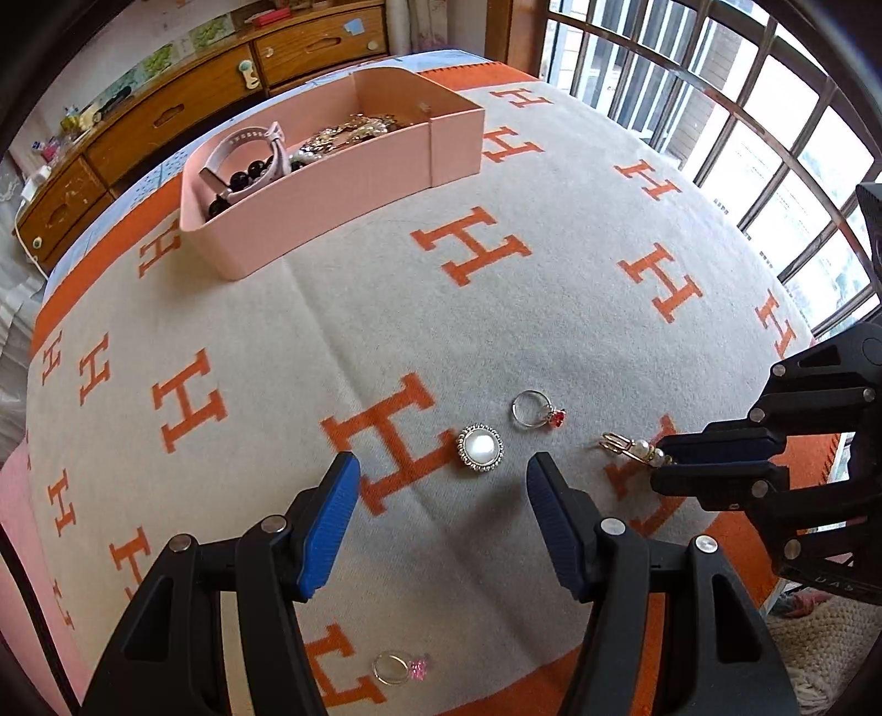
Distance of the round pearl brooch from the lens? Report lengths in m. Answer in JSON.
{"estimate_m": 0.129}

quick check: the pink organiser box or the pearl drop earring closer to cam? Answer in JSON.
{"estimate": "pearl drop earring"}

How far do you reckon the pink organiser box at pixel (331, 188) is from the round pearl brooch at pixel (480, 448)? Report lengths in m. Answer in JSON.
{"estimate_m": 0.145}

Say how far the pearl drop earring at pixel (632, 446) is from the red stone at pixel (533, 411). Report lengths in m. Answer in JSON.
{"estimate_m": 0.046}

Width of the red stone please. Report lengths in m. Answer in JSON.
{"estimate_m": 0.016}

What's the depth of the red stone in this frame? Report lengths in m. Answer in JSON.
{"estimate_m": 0.137}

